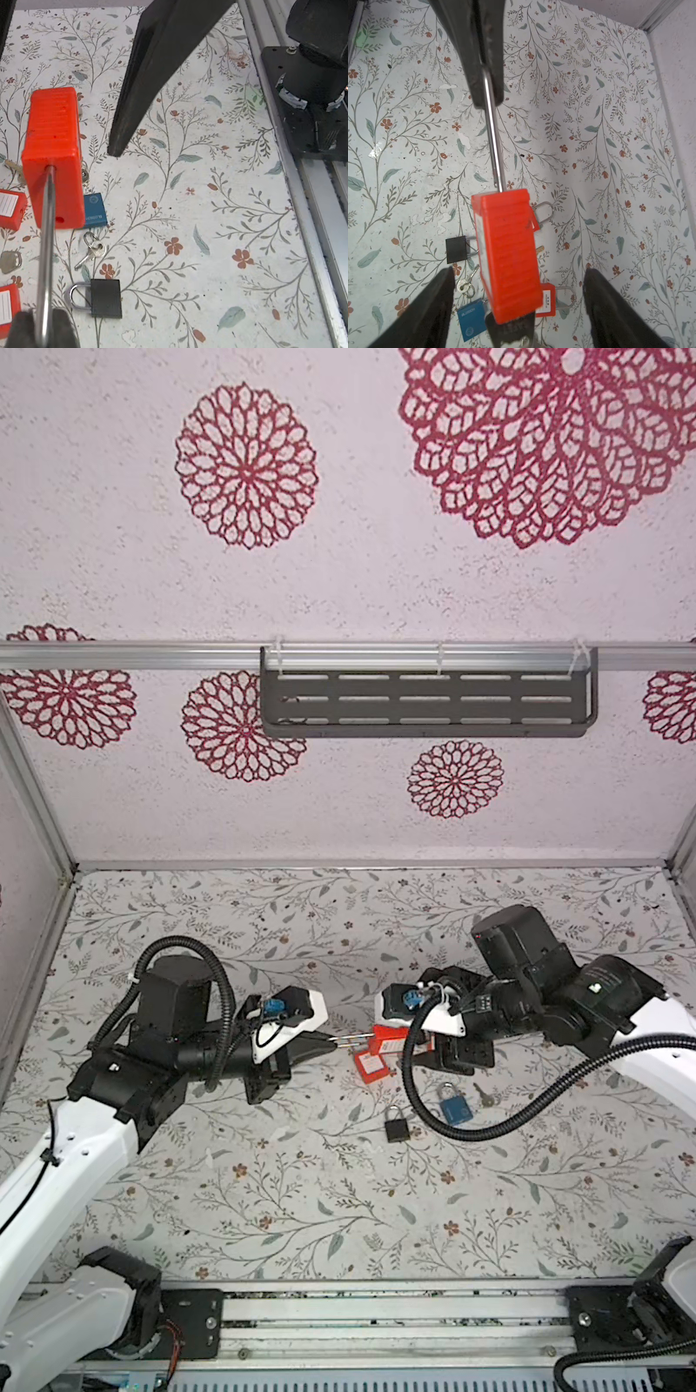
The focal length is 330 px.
Looking through the camera, the spot at pixel (26,36) is about 22.2 in away.
In the depth comparison of the table at pixel (205,257) and the red padlock at pixel (53,156), the closer one is the red padlock.
In the real scene, the table at pixel (205,257) and the red padlock at pixel (53,156) are separated by 11.3 in, point to point.
The depth of the spot at pixel (225,321) is 13.4 in.
The distance of the spot at pixel (66,114) from the spot at pixel (258,58) is about 19.8 in.
